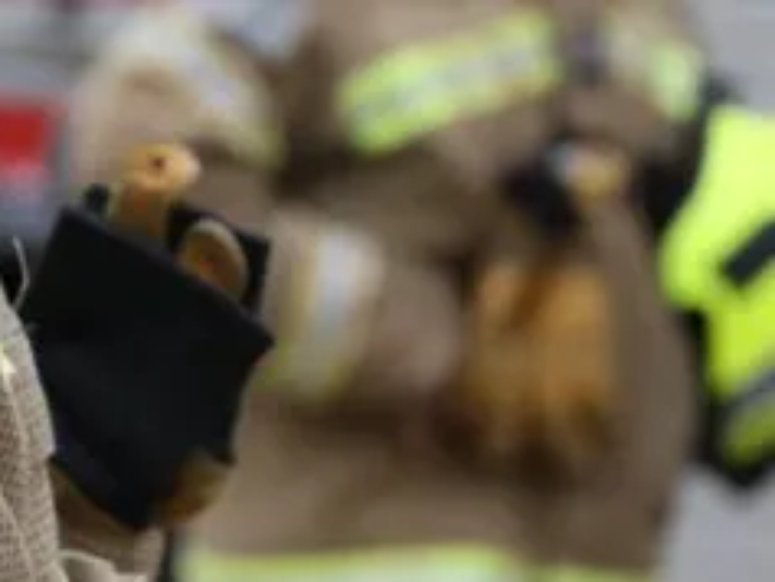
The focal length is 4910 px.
Determine whether the tan leather glove at pixel (544, 348) is wider than 0.18 metres.

nope

What's the z-distance of the tan leather glove at pixel (544, 348) from the camera?

3.81 metres

